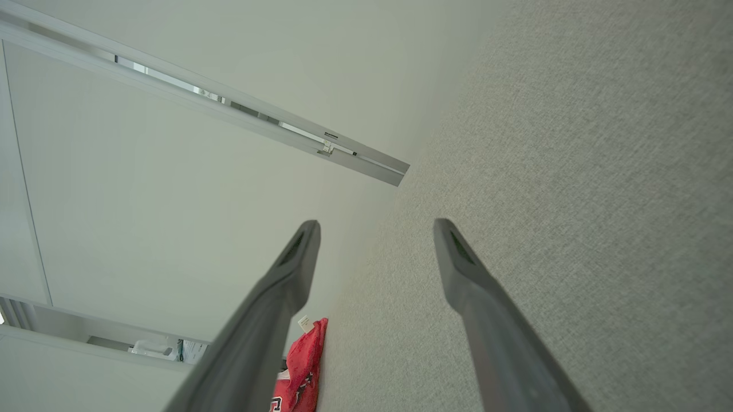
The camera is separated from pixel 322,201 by 84 cm.
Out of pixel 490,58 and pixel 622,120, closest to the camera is pixel 622,120.
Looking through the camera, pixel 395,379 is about 29 cm away.
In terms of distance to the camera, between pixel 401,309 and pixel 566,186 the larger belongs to pixel 401,309.
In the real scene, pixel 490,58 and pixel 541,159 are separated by 19 cm, point to point.
